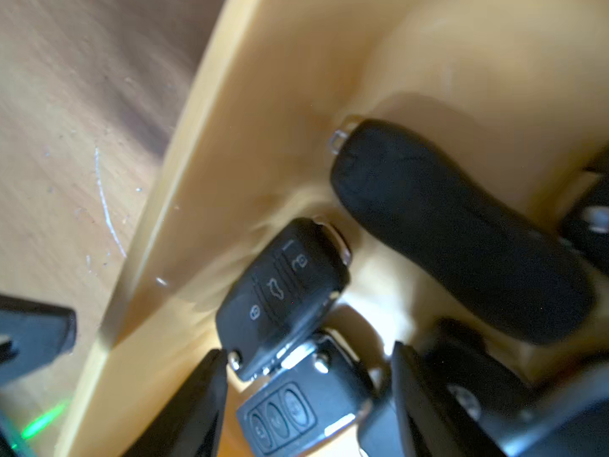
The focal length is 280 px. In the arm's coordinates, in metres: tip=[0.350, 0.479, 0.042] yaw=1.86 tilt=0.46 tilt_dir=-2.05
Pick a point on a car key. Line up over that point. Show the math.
Car key: pixel (281, 293)
Going straight down, the gripper lands at: (314, 341)
Gap right in the picture ≈ -0.011 m
Gap up in the picture ≈ 0.019 m
Picture right, in the arm's axes = (cos(yaw), sin(yaw)) = (cos(1.86), sin(1.86)) = (-0.285, 0.958)
Picture up, in the arm's axes = (-sin(yaw), cos(yaw)) = (-0.958, -0.285)
Move = gap right × picture right + gap up × picture up = -0.011 × (-0.285, 0.958) + 0.019 × (-0.958, -0.285) = (-0.015, -0.016) m
Goal = tip + move = (0.350, 0.479) + (-0.015, -0.016) = (0.335, 0.463) m
Distance to move = √((-0.015)² + (-0.016)²) = 0.022 m
Lined up before the move (within 0.02 m)? 0.022 ≥ 0.02, so no
